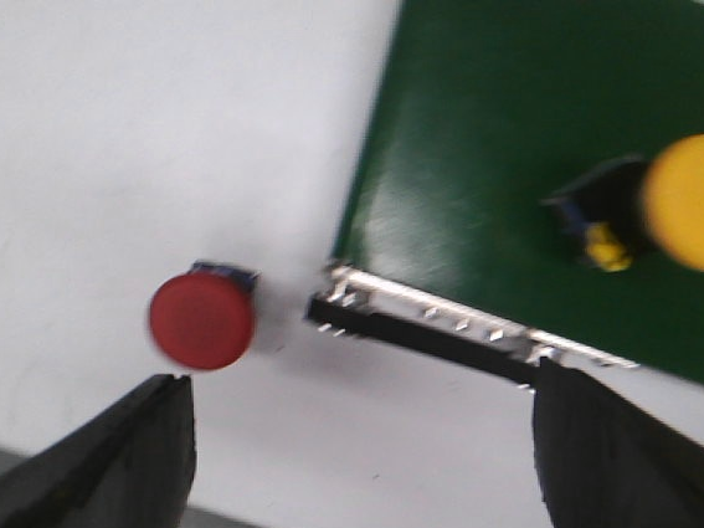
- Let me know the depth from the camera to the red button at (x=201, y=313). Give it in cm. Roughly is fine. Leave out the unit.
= 22
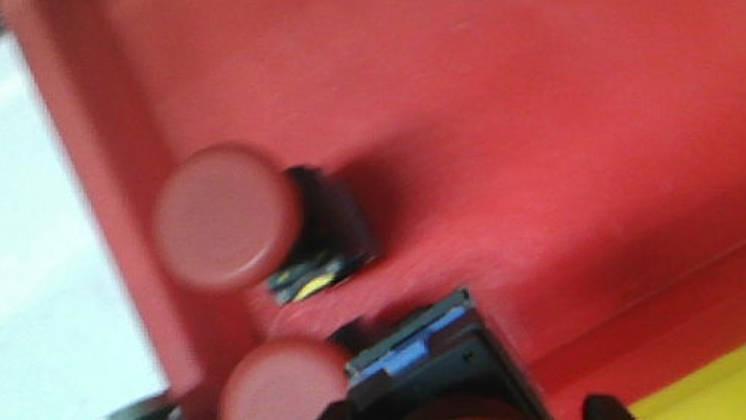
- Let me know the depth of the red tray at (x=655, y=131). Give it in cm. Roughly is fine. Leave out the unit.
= 25
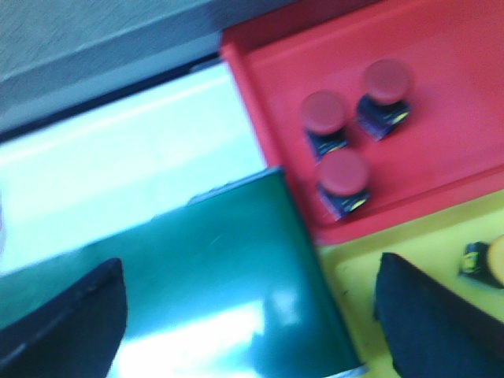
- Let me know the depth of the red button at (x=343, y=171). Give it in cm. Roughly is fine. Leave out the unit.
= 29
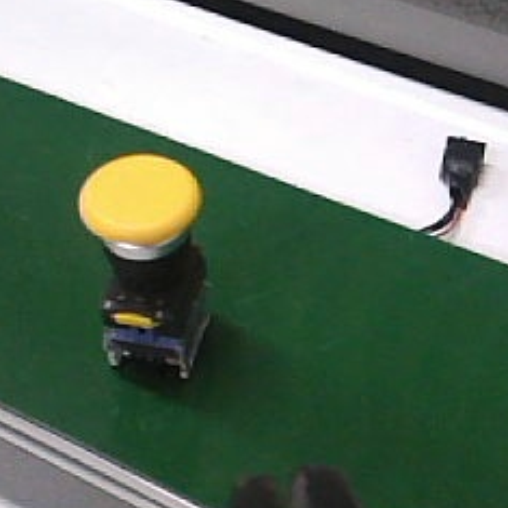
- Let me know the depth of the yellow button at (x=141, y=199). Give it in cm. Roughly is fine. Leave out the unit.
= 32
